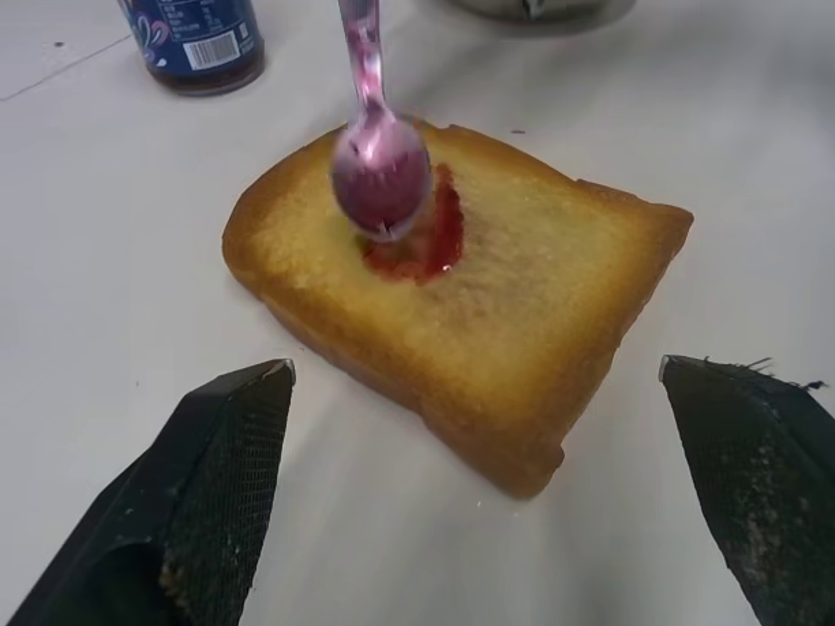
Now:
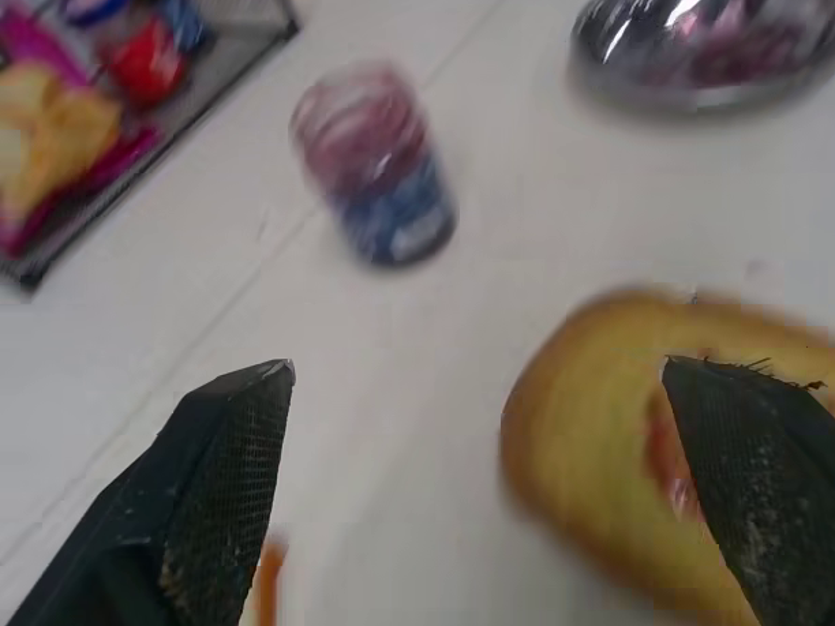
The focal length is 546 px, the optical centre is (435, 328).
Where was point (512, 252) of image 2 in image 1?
[311, 95]
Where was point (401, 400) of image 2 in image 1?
[161, 195]
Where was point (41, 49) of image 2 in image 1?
out of view
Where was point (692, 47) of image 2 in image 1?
out of view
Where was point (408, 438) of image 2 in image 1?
[157, 225]
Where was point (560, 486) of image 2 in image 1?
[278, 246]
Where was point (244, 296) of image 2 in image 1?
[22, 99]
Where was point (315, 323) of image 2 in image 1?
[94, 129]
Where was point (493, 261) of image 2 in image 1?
[291, 99]
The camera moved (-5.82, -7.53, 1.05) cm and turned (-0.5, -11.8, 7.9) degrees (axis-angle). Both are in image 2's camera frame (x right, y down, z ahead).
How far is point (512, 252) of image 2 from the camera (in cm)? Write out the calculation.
Same point in image 1: (311, 95)
Lens distortion: small
Without the rotation = (311, 95) rotated by (0.5, 11.8, -7.9) degrees = (395, 108)
Parallax in y = 108 − 252 = -144 px
Pixels from centre = 108 − 328 = -220 px
Depth = (focal length × move down − pixels from centre × move ahead) / parallax = (546 × (-7.53) − (-220) × 1.05) / (-144) = (-4111.38 − (-231)) / (-144) = -3880.38 / (-144) = 26.9 cm
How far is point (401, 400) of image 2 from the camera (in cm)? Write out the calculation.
Same point in image 1: (161, 195)
Lens distortion: small
Without the rotation = (161, 195) rotated by (0.5, 11.8, -7.9) degrees = (275, 229)
Parallax in y = 229 − 400 = -171 px
Pixels from centre = 229 − 328 = -99 px
Depth = (focal length × move down − pixels from centre × move ahead) / parallax = (546 × (-7.53) − (-99) × 1.05) / (-171) = (-4111.38 − (-103.95)) / (-171) = -4007.43 / (-171) = 23.4 cm
